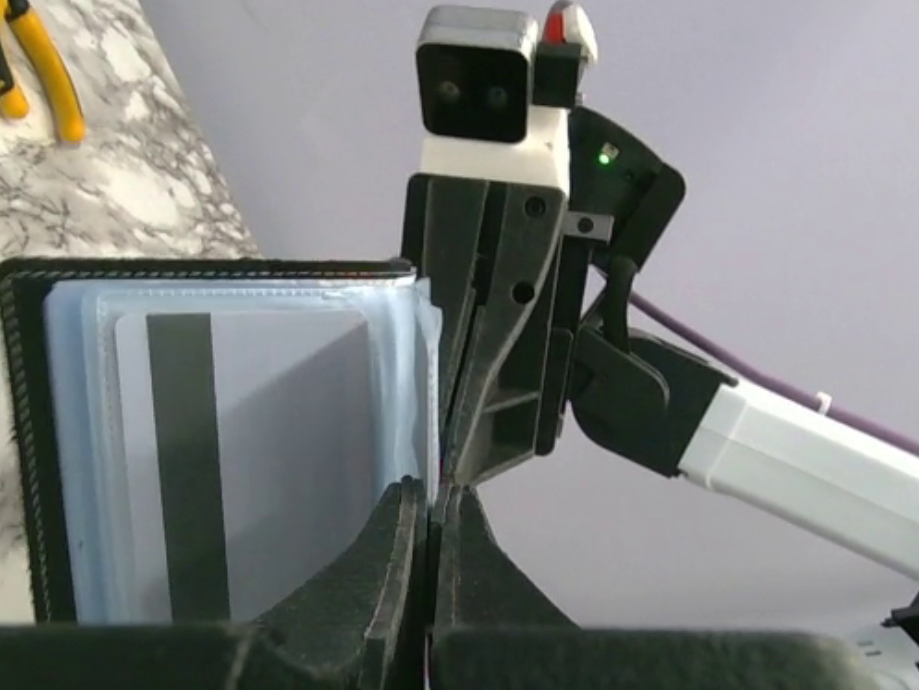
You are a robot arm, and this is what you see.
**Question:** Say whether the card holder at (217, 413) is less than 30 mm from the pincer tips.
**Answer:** No

